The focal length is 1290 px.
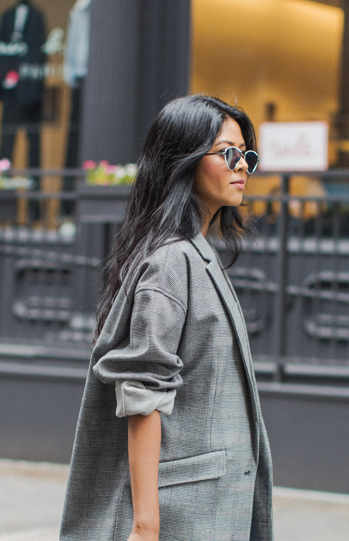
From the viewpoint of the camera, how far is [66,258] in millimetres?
10780

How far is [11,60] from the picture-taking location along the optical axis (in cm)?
1325

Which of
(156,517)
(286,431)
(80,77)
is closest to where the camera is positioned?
(156,517)

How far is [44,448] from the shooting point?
9717 millimetres

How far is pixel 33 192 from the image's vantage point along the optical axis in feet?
35.0

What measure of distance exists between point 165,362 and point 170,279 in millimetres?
198

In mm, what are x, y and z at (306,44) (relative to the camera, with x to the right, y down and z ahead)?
(1217, -2073, 12072)

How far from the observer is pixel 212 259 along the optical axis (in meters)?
3.08

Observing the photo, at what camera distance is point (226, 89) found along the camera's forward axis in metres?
11.4

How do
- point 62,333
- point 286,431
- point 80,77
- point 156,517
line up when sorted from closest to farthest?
point 156,517 < point 286,431 < point 62,333 < point 80,77

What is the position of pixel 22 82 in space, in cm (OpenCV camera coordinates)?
(-151, -186, 1310)

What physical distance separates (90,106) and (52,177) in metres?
0.91

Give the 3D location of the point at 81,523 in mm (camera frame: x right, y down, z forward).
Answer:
(-219, 593, 2999)

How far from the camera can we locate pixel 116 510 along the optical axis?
9.72ft

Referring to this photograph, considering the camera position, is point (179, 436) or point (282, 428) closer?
point (179, 436)

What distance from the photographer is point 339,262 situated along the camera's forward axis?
9.92 m

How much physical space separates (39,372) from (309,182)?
2572 mm

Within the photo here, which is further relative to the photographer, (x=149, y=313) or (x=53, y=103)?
(x=53, y=103)

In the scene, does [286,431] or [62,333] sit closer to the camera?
[286,431]

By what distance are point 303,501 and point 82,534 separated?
18.7ft

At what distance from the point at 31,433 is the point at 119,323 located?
6.98 metres

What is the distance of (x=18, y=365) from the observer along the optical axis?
10.3 metres

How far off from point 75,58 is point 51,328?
2933mm
